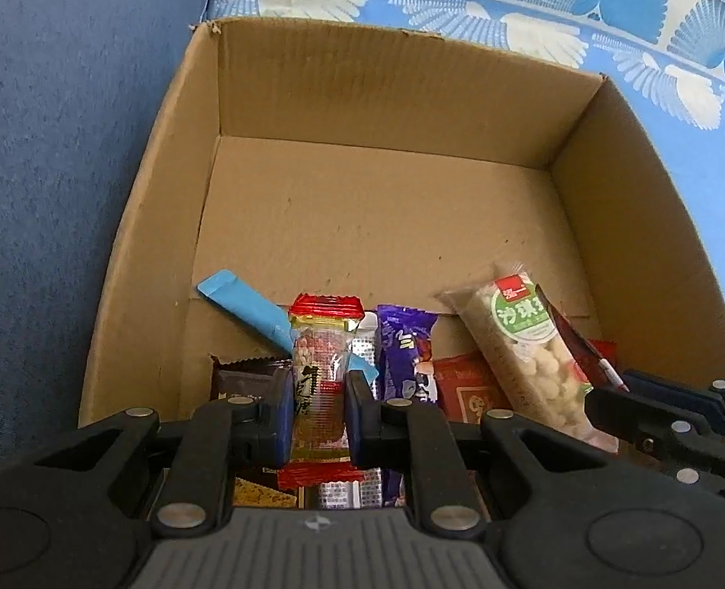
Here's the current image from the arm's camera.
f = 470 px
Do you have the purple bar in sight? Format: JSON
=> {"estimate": true}
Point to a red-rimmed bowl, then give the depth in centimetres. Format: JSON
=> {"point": null, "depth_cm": null}
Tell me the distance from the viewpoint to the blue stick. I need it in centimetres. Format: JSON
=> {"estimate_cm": 24.2}
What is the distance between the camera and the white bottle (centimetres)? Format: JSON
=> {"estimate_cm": null}
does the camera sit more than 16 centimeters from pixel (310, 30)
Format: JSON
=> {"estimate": true}
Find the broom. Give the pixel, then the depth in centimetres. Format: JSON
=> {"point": null, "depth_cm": null}
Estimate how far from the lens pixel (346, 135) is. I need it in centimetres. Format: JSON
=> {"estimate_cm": 31.7}
